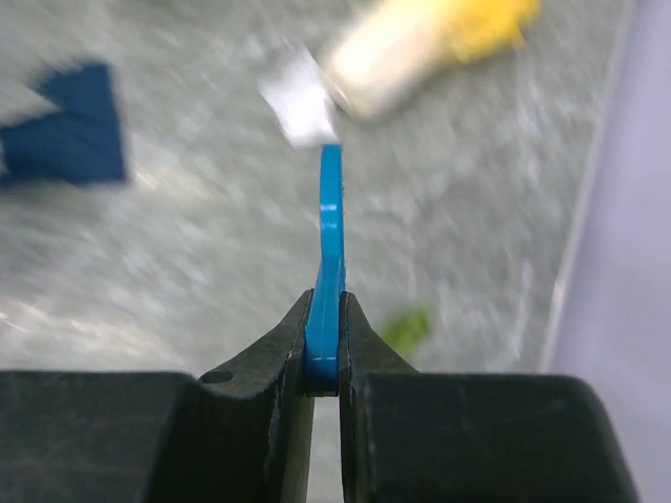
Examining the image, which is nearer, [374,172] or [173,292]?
[173,292]

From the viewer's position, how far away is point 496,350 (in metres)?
0.424

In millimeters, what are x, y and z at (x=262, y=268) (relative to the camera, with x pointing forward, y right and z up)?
(389, -76, -19)

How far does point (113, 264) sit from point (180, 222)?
6.9 cm

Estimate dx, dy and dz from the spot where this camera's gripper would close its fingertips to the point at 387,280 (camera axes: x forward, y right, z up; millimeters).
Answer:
(258, 49, -12)

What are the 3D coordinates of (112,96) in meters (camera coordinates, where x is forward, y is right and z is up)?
(0.370, -0.209, 0.138)

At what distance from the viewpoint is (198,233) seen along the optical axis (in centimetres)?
38.0

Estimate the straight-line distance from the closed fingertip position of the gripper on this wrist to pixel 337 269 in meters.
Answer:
0.012

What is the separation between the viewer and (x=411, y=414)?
1.21 inches

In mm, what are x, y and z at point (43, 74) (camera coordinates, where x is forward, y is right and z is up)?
(362, -266, 155)

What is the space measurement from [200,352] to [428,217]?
0.254m

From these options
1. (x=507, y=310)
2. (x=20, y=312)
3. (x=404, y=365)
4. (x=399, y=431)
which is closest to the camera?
(x=399, y=431)

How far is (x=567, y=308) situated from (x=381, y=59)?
32.3cm

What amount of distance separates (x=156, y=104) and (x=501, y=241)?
1.189 ft

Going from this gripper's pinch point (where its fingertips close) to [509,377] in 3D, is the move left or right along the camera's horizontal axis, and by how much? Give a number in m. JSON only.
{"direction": "right", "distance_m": 0.018}

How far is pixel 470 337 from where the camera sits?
420 mm

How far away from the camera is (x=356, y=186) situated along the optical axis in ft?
1.328

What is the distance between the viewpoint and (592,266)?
1.464 ft

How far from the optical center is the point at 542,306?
434 mm

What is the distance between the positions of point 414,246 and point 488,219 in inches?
3.32

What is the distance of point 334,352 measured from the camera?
0.092 meters

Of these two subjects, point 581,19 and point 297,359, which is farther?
point 581,19

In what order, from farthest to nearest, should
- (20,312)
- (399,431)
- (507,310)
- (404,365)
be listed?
(507,310), (20,312), (404,365), (399,431)

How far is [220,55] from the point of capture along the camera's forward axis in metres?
0.387

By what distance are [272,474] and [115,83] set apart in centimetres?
40.9

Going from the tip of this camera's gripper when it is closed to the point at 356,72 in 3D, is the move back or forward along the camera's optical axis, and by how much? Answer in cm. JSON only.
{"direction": "forward", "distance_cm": 18.7}

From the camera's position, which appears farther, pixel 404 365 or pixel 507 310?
pixel 507 310
